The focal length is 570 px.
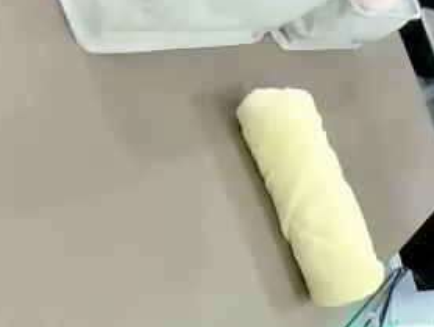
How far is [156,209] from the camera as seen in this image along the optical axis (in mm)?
440

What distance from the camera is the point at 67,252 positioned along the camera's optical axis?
36.3cm

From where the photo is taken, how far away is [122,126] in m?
0.438

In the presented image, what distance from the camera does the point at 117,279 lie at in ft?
1.270

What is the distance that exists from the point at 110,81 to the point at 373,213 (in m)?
0.452

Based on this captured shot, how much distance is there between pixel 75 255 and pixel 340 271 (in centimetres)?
26.5

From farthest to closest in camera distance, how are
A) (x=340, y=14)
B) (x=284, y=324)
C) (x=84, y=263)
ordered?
1. (x=340, y=14)
2. (x=284, y=324)
3. (x=84, y=263)

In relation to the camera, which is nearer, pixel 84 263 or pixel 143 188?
pixel 84 263

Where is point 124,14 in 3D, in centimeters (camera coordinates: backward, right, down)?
(-41.4, -6.9, -11.2)

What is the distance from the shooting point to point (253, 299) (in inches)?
19.54

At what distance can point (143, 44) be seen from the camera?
474mm

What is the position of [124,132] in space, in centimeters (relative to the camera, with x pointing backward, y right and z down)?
(-43.8, -7.2, -2.5)

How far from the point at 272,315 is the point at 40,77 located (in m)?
0.296

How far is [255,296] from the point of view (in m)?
0.500

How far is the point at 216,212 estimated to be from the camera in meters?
0.492

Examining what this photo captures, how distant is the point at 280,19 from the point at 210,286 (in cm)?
27.8

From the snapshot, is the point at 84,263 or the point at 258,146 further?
the point at 258,146

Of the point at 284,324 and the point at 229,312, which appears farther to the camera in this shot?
the point at 284,324

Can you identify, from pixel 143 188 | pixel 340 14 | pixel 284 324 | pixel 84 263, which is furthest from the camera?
pixel 340 14

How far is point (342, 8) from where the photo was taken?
2.081 ft

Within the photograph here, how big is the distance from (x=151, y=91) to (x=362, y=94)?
18.67 inches

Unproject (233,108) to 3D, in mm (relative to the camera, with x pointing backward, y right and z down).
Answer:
(-566, 16, -55)

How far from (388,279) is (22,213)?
2.791ft
